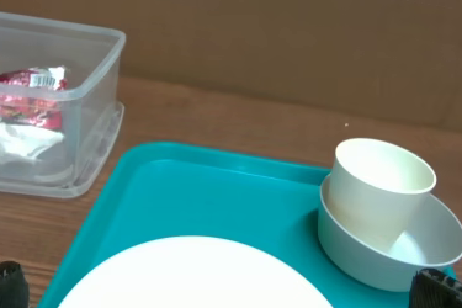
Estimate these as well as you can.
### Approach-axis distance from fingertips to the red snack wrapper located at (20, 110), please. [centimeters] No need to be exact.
To be level with the red snack wrapper located at (20, 110), the gripper must still advance 23 cm.

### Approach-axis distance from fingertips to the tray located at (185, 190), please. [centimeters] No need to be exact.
To be level with the tray located at (185, 190), the gripper must still advance 26 cm.

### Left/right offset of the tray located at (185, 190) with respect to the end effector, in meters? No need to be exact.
The left/right gap between the gripper fingers and the tray located at (185, 190) measures 0.03 m to the left.

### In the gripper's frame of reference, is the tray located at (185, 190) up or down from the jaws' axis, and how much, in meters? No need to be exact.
The gripper's vertical error to the tray located at (185, 190), expressed in its own frame, is 0.14 m down.

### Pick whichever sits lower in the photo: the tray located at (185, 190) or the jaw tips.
In the photo, the jaw tips appear lower than the tray located at (185, 190).

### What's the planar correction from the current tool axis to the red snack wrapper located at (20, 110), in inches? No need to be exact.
The in-plane displacement from the gripper axis to the red snack wrapper located at (20, 110) amounts to 6 in to the left and 2 in down.

